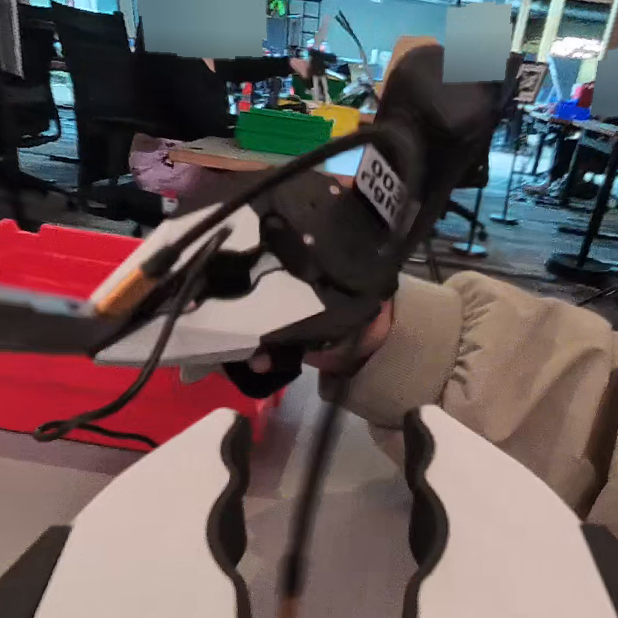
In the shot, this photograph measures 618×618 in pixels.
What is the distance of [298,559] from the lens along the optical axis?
0.331 m

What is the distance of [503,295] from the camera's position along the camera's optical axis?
40.1 cm

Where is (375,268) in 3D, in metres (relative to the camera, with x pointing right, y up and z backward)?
(0.033, 0.016, -0.306)

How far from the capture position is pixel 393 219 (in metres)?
0.315

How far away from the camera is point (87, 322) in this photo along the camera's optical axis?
214 mm

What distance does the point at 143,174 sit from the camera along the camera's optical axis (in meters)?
2.379

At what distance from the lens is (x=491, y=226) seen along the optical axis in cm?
489.5

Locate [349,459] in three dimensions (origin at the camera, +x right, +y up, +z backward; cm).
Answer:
(3.3, -12.1, -46.6)

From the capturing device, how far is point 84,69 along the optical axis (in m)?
2.419

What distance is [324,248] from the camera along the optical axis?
0.975 ft

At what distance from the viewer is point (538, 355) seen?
1.260 feet
